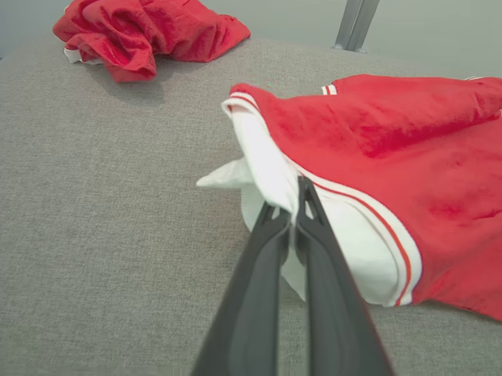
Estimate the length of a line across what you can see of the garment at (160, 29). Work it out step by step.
Actual span ≈ 23.3 cm
Opposite edges: (60, 38), (240, 22)
Span in the image = √((240 − 60)² + (38 − 22)²) = 181 px
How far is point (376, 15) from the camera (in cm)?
64.9
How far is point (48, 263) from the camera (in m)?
0.17
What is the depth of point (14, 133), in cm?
23.4
